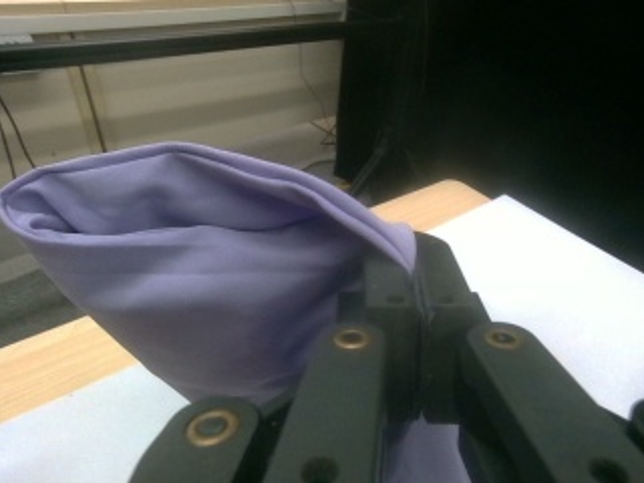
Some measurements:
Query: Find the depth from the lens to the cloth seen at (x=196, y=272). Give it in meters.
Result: Approximately 0.108 meters.
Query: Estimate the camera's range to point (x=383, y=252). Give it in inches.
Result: Approximately 3.9 inches.
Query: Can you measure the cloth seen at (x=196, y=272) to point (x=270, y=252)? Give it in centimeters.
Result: Approximately 1.8 centimeters.
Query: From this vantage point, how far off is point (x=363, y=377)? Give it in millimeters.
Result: Approximately 62 millimeters.
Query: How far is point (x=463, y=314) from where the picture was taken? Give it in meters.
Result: Approximately 0.077 meters.
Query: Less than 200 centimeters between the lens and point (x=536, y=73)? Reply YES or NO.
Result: YES.
